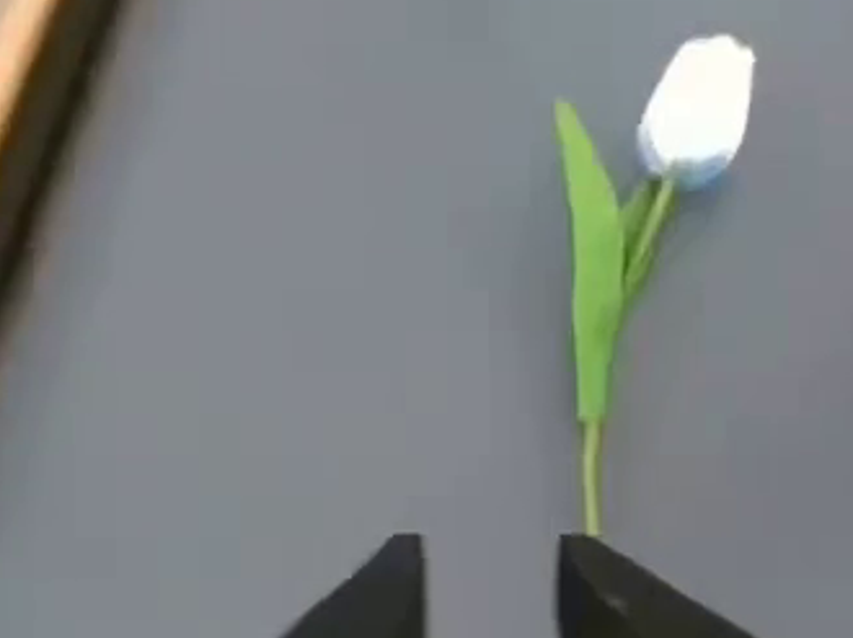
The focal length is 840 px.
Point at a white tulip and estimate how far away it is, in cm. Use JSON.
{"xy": [694, 107], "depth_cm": 30.4}
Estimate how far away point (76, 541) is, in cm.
28.6
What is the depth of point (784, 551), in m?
0.269
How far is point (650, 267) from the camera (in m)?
0.304
